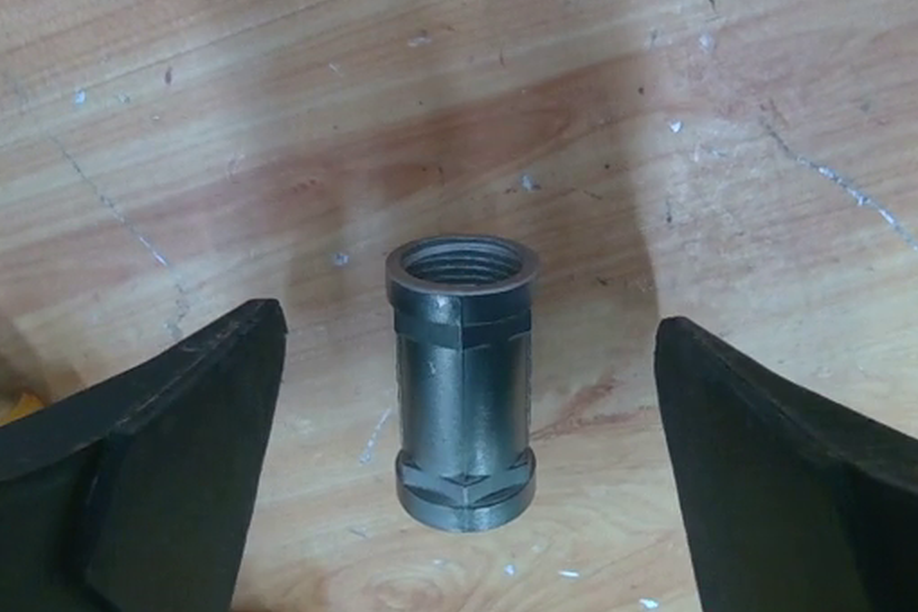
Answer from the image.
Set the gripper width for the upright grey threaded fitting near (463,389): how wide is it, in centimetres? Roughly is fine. 2 centimetres.
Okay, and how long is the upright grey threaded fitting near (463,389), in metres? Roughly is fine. 0.05 metres.
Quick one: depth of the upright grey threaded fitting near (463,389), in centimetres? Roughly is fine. 13 centimetres.
